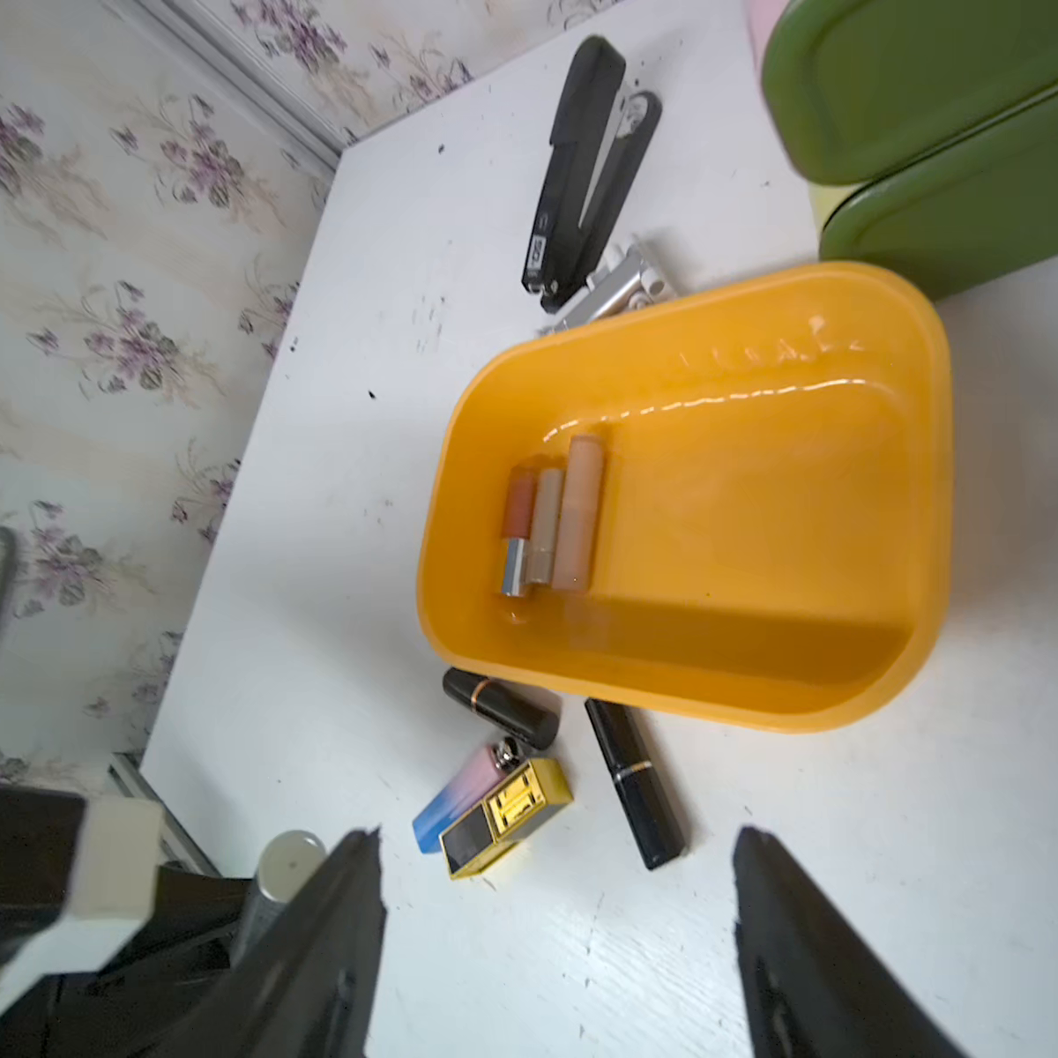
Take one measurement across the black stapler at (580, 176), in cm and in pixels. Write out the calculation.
Physical size ≈ 5.7 cm
Opposite edges: (548, 165), (627, 194)
Size in pixels = √((627 − 548)² + (194 − 165)²) = 84 px
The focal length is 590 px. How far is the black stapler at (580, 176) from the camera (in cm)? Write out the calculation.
Distance = focal length × physical size / size in pixels = 590 × 5.7 / 84 = 40.0 cm
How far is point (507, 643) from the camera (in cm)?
33.6
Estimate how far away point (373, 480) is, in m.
0.493
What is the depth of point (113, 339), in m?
0.633
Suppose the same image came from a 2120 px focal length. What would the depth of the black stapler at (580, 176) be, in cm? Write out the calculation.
Distance = focal length × physical size / size in pixels = 2120 × 5.7 / 84 = 143.9 cm
